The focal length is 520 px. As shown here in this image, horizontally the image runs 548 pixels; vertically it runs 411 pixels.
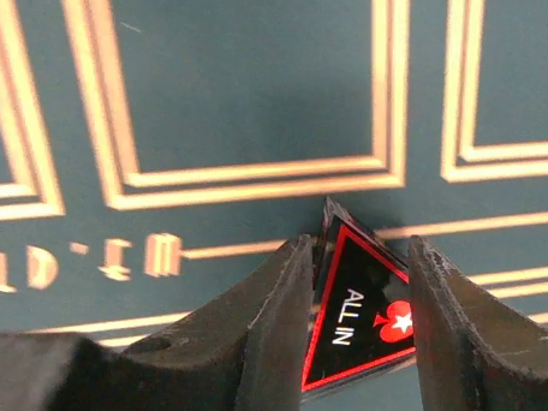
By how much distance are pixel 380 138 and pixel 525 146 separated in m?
0.045

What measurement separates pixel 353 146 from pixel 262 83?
0.030 m

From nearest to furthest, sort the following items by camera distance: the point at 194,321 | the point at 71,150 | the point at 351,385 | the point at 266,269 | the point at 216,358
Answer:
the point at 216,358 → the point at 194,321 → the point at 266,269 → the point at 71,150 → the point at 351,385

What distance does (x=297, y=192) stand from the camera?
14.7 cm

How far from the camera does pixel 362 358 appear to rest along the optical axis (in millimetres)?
162

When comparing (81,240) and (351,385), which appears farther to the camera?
(351,385)

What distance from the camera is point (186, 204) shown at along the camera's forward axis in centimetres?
14.6

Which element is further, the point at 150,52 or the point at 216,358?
the point at 150,52

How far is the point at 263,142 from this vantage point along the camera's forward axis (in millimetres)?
140

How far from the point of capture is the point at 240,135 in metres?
0.139

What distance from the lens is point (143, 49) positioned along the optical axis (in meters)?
0.129

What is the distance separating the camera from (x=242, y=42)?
129 millimetres

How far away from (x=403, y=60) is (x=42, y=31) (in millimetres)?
86

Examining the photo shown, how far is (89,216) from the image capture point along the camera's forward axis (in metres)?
0.147

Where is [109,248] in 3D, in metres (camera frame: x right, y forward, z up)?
(-0.043, 0.150, -0.011)

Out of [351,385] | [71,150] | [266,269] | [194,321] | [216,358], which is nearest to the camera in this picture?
[216,358]

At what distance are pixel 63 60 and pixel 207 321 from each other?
0.076 m

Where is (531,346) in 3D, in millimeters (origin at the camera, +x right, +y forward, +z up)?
(37, 71, -20)

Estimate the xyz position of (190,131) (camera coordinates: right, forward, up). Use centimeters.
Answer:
(-2.1, 13.8, 1.9)

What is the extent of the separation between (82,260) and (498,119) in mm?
121

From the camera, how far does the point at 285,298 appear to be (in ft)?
0.339

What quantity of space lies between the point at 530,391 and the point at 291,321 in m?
0.067

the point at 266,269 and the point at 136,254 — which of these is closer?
the point at 266,269
